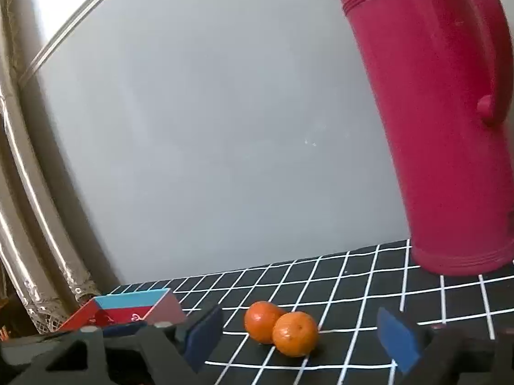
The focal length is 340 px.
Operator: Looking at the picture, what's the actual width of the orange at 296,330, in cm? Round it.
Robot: 4 cm.
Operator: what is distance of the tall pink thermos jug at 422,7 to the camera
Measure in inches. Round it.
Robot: 9 in.
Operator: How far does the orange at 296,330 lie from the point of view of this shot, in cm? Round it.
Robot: 27 cm.
